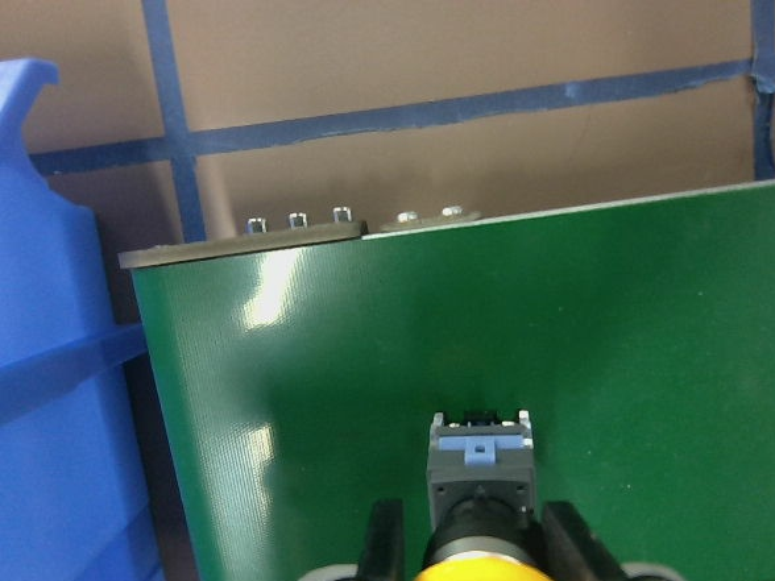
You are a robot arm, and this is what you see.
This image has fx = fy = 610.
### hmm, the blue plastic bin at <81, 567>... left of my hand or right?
left

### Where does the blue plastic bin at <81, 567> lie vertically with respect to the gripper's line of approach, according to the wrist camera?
4.0 cm down

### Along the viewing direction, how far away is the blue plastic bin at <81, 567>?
approximately 22.3 cm

